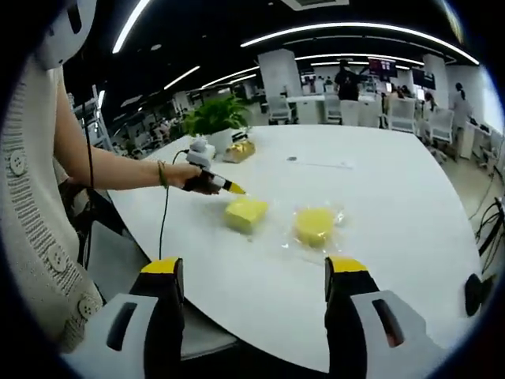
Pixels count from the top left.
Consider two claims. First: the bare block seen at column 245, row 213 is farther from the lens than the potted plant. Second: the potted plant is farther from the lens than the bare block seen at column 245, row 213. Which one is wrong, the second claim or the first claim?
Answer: The first claim
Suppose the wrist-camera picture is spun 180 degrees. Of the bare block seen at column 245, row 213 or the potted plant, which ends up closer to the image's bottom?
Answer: The potted plant
